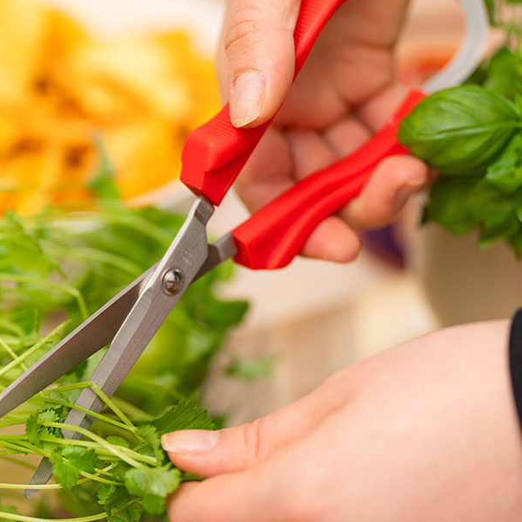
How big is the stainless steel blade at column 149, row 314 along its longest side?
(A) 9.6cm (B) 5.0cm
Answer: (A) 9.6cm
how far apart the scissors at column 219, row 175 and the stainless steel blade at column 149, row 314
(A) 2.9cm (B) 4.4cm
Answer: (B) 4.4cm
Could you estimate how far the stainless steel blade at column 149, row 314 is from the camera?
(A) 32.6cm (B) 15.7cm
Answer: (A) 32.6cm
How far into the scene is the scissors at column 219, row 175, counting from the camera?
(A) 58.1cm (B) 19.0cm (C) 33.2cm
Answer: (C) 33.2cm
